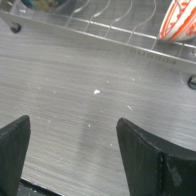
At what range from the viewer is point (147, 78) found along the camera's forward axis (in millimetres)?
317

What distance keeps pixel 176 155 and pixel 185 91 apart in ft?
0.85

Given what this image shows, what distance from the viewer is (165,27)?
0.945 ft

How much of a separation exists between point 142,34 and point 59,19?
175 millimetres

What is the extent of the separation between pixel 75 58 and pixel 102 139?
16.3cm

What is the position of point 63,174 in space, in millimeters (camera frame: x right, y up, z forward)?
(-61, -134, 301)

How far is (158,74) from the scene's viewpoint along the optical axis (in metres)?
0.32

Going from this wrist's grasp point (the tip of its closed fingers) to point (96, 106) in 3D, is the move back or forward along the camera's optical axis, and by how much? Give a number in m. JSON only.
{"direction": "forward", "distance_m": 0.171}

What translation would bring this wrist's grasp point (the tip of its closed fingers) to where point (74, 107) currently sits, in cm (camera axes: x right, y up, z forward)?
(-2.4, 0.2, 17.7)

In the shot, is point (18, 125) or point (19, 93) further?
point (19, 93)

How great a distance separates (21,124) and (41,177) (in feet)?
0.75

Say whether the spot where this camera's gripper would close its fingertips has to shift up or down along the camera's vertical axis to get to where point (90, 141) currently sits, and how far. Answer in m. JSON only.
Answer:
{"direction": "down", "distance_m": 0.056}

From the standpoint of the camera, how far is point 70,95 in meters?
0.33

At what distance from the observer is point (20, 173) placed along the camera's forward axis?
117 mm

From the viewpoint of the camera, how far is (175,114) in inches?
11.72

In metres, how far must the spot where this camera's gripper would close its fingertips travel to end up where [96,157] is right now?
0.17

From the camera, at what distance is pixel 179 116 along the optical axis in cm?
29.6

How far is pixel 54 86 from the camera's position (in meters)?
0.34

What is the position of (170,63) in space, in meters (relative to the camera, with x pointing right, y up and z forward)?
(0.098, 0.047, 0.252)

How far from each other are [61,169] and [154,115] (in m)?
0.18

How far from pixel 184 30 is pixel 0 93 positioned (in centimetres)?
34.4

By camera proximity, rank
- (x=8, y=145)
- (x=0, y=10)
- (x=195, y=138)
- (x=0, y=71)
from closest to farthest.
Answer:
(x=8, y=145)
(x=195, y=138)
(x=0, y=10)
(x=0, y=71)

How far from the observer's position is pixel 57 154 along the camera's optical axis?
0.31m

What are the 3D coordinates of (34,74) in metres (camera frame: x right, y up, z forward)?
(-0.131, 0.048, 0.353)

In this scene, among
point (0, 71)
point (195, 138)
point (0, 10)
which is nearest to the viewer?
point (195, 138)

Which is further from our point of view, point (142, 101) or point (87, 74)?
point (87, 74)

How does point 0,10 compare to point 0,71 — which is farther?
point 0,71
